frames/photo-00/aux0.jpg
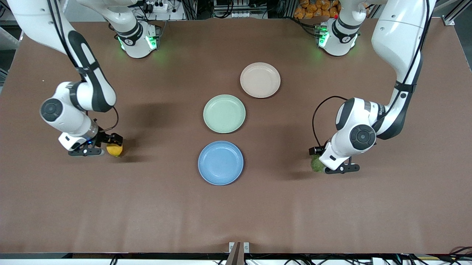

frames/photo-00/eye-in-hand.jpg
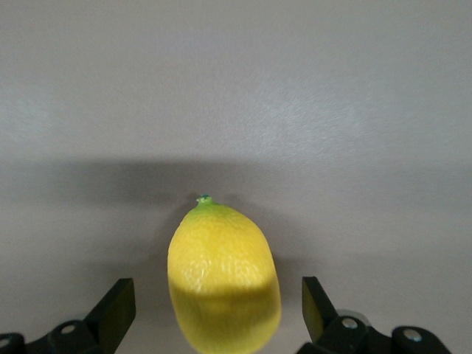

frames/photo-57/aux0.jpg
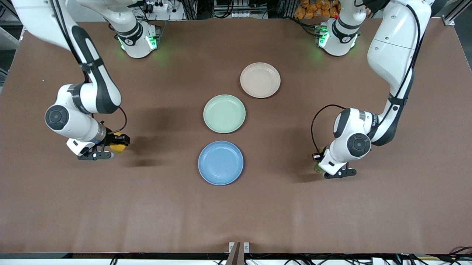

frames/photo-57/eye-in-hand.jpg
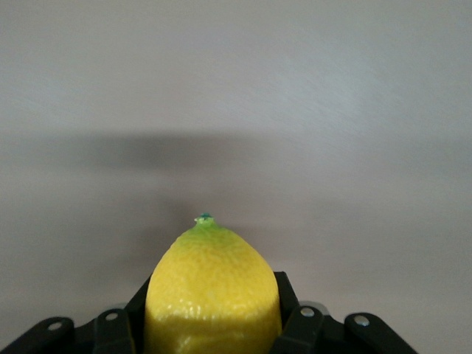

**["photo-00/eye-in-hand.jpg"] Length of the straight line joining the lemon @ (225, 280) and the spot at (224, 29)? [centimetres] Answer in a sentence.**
As the crow flies, the lemon @ (225, 280) to the spot at (224, 29) is 15 cm.

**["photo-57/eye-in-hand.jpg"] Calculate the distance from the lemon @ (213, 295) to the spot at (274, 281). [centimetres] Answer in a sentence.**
The real-world distance between the lemon @ (213, 295) and the spot at (274, 281) is approximately 3 cm.

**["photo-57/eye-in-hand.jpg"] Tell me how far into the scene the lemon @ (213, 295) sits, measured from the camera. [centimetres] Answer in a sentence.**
The depth of the lemon @ (213, 295) is 11 cm.

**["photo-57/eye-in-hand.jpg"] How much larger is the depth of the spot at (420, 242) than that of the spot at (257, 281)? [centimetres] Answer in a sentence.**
The depth of the spot at (420, 242) exceeds that of the spot at (257, 281) by 12 cm.

